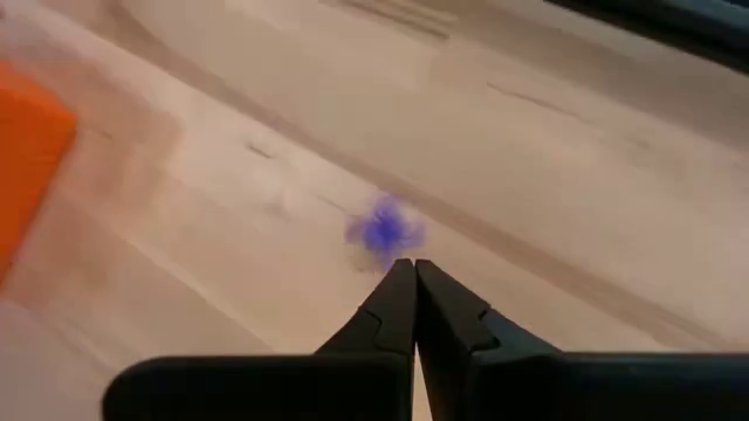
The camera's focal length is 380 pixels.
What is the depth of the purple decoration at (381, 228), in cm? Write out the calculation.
Real size ≈ 2.3 cm
Endpoints: (366, 213), (405, 252)
Apparent size = √((405 - 366)² + (252 - 213)²) = 55 px
Depth = focal length · real size / apparent size = 380 · 2.3 / 55 = 15.9 cm
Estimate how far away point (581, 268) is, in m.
0.142
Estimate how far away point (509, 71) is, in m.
0.150
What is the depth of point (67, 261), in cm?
20.4
